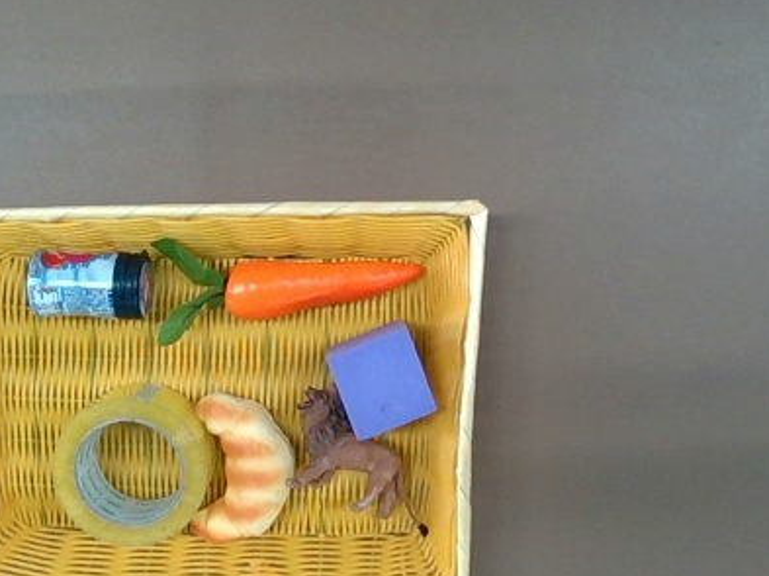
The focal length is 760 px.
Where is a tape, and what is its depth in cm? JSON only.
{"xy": [75, 484], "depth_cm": 54.5}
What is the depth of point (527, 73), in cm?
54.7
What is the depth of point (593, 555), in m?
0.595
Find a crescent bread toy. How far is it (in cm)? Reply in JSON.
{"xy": [249, 461], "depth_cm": 55.3}
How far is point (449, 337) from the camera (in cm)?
53.1
